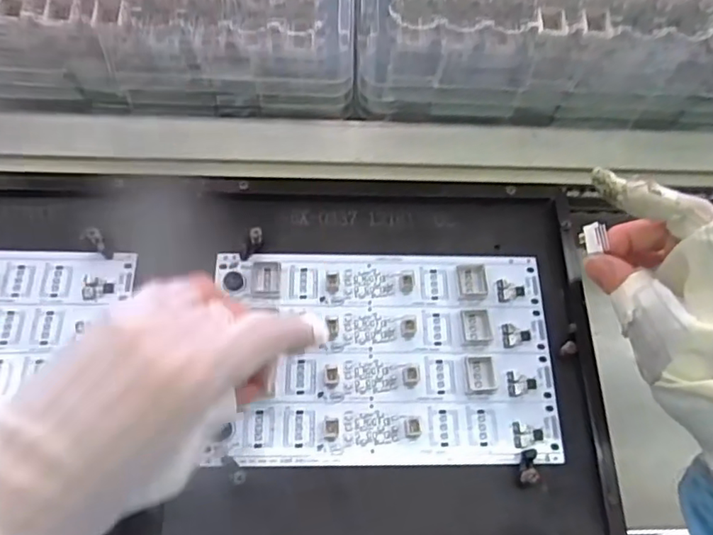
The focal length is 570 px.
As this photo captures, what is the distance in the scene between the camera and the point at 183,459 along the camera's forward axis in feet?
0.74

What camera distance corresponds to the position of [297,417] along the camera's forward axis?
33.2cm

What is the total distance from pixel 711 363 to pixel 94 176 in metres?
0.38

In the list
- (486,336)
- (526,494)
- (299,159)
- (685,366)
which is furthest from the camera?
(299,159)

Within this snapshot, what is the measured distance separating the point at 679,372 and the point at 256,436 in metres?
0.23

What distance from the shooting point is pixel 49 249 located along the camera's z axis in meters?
0.37

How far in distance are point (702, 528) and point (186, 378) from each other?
27.8 centimetres

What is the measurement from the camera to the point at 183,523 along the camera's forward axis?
324mm

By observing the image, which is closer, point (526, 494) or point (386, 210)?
point (526, 494)

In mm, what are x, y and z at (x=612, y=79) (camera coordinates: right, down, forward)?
(177, -131, 390)

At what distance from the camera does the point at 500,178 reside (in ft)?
1.27

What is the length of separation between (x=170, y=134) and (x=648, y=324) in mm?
322

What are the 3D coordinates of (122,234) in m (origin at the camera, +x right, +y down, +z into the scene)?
(-0.153, -0.022, 0.372)

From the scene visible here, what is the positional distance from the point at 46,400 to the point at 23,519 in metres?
0.04

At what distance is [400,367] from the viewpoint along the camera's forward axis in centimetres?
34.5

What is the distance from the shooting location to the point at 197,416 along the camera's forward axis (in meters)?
0.22

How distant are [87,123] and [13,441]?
0.868ft

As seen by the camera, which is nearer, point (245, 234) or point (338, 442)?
point (338, 442)

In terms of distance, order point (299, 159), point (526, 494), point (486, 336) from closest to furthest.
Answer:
point (526, 494)
point (486, 336)
point (299, 159)

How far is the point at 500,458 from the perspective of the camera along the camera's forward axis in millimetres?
328

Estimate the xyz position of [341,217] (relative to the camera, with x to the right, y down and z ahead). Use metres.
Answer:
(-0.010, -0.034, 0.384)

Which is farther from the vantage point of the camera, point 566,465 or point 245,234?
point 245,234

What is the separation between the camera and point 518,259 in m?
0.38
